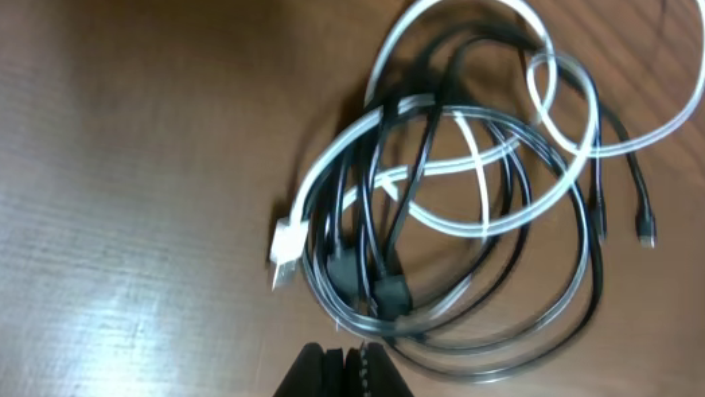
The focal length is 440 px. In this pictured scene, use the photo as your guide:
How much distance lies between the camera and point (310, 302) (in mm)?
192

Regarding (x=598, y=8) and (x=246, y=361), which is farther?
(x=598, y=8)

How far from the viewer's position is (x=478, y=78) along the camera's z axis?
199 millimetres

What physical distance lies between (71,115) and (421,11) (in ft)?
0.429

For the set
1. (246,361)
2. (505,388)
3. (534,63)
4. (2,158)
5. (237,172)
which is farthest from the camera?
(505,388)

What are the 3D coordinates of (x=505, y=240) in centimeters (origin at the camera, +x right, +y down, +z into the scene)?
(8.4, 2.3, 24.1)

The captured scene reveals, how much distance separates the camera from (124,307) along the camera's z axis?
15.5 cm

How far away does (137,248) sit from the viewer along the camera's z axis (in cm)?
15.1

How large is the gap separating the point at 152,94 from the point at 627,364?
405 mm

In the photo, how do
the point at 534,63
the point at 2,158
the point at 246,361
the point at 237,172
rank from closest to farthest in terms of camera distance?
the point at 2,158 → the point at 237,172 → the point at 246,361 → the point at 534,63

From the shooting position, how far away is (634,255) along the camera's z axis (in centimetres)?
31.1

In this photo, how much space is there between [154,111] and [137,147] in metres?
0.013

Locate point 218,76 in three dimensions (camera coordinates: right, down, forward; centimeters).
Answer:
(-4.5, -4.1, 14.7)

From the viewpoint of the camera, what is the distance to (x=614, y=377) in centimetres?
35.8

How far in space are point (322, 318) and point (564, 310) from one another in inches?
7.16

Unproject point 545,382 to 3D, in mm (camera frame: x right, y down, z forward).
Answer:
(138, 132, 308)

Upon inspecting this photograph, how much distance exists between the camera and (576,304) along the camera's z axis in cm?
29.6

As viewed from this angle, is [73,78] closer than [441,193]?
Yes

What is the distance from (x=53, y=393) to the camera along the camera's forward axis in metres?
0.152

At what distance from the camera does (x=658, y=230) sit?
31.6cm

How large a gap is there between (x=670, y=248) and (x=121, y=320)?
1.219 ft

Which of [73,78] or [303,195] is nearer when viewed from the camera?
[73,78]

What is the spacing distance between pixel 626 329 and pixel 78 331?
1.208ft
